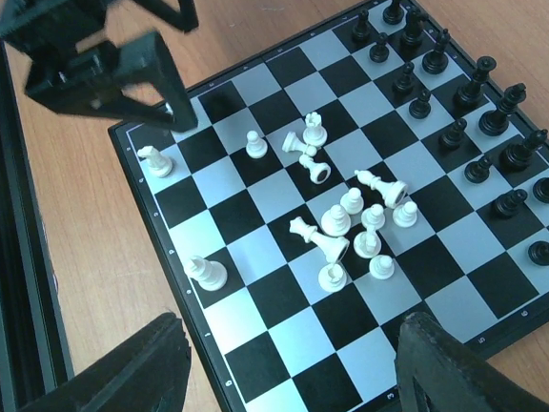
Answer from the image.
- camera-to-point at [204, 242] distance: 26.4 cm.
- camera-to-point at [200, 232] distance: 26.7 cm.
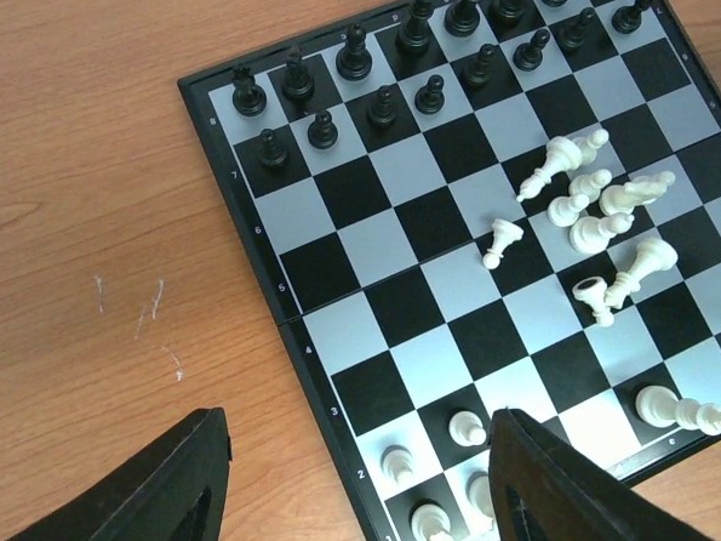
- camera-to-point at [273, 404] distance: 24.1 cm.
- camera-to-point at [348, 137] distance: 24.9 cm.
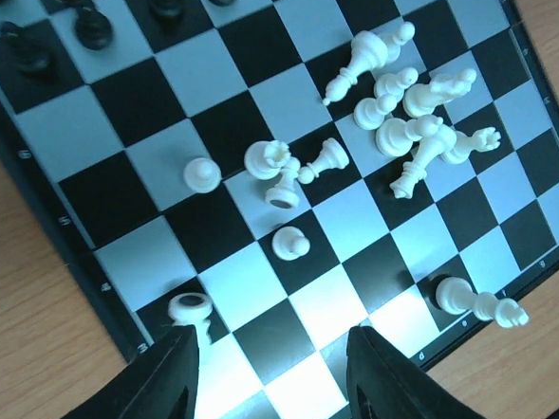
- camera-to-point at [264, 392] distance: 17.5 cm.
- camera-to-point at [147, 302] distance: 16.3 cm.
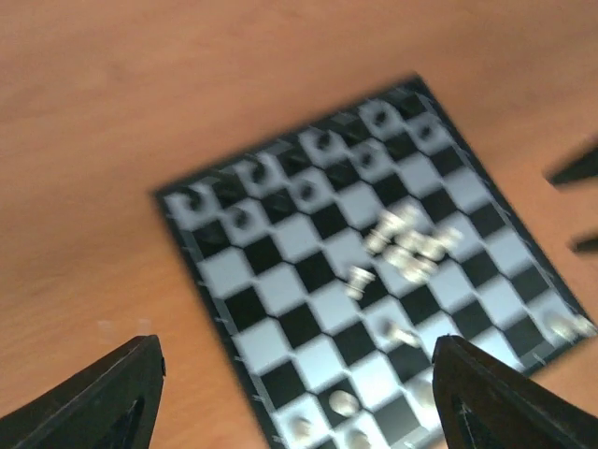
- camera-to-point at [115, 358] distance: 7.7 cm.
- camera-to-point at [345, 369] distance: 28.1 cm.
